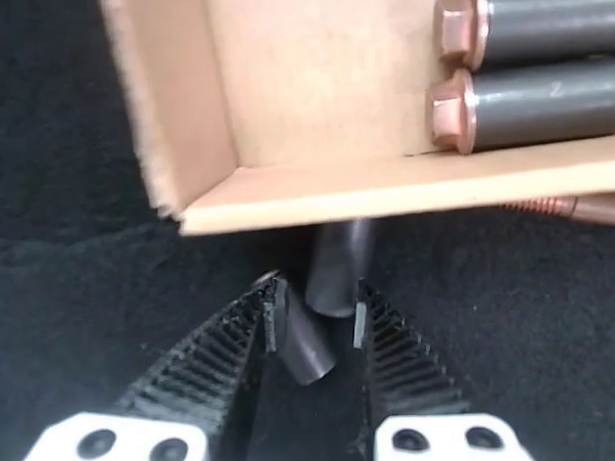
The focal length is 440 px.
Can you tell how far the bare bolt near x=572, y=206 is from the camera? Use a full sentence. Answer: The camera is separated from the bare bolt near x=572, y=206 by 12.7 centimeters.
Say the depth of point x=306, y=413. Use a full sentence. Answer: From the lens, point x=306, y=413 is about 17.1 centimeters away.
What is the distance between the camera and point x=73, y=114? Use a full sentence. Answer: Point x=73, y=114 appears at a camera distance of 15.5 centimeters.
